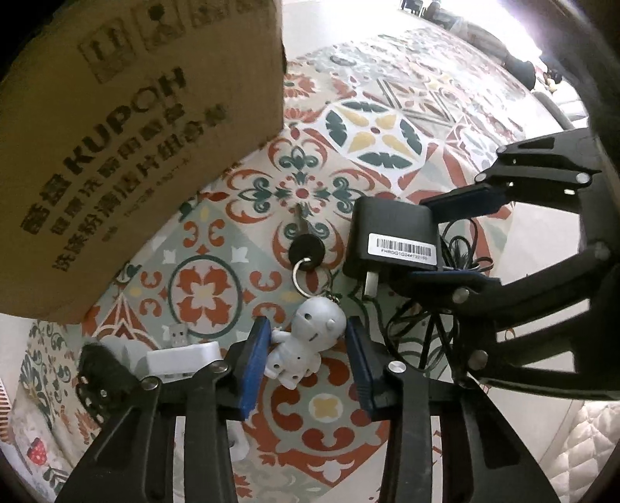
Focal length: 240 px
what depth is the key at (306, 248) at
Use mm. 140 millimeters.
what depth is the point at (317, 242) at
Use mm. 139 millimeters.
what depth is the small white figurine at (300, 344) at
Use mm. 112 millimeters.
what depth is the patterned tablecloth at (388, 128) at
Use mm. 177 millimeters.
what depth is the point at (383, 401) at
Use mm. 65 millimeters.
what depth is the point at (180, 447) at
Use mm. 100 millimeters.
